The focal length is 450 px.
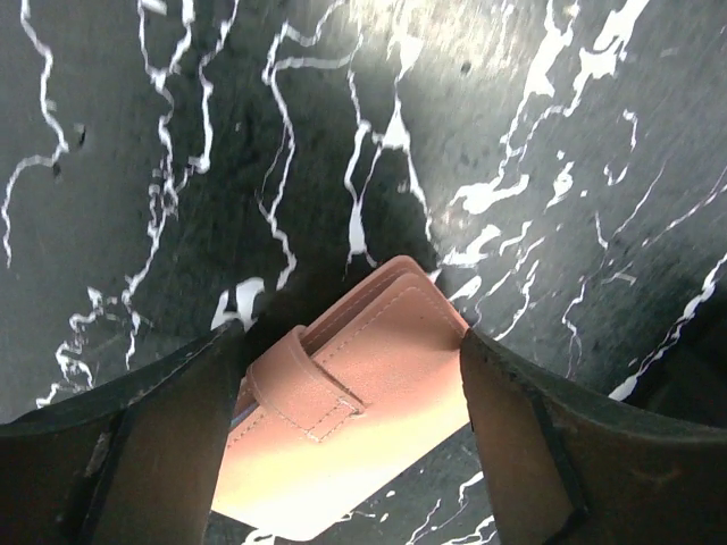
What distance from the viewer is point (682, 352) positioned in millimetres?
188

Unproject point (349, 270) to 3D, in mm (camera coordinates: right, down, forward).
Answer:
(-2, -2, 143)

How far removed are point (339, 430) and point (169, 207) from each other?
8.8 centimetres

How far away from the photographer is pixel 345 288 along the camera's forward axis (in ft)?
0.482

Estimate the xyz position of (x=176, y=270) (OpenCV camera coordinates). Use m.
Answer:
(-0.054, -0.001, 0.134)

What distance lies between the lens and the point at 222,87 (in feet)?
0.350

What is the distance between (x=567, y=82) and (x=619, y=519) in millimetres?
105

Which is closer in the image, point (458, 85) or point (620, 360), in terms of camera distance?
point (458, 85)

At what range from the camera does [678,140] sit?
0.133 metres

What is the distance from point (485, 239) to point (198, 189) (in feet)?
0.290

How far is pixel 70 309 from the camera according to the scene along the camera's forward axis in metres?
0.137

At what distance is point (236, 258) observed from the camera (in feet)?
0.441

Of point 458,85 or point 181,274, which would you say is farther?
point 181,274

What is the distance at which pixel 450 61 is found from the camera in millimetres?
111

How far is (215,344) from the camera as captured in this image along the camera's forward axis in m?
0.120

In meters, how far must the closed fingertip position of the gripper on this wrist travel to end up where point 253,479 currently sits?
0.060

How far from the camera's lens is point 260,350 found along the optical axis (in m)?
0.157

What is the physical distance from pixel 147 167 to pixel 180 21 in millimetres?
37

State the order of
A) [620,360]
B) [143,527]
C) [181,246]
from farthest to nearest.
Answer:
1. [620,360]
2. [181,246]
3. [143,527]

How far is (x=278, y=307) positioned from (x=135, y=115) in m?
0.070

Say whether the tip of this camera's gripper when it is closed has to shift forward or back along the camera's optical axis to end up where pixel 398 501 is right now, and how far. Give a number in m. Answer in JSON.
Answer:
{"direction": "forward", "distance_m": 0.083}

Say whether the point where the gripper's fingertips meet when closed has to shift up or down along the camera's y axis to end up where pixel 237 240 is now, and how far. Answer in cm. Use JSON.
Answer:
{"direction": "up", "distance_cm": 2.9}

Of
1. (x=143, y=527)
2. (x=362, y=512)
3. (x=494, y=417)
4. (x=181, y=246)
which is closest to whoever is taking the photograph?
(x=143, y=527)

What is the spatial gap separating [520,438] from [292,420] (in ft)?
0.245

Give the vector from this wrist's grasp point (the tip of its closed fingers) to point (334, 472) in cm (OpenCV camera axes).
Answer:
(-0.6, 5.2, 1.0)

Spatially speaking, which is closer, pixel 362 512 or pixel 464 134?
pixel 464 134

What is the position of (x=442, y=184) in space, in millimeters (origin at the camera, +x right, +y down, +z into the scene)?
(25, -27, 130)
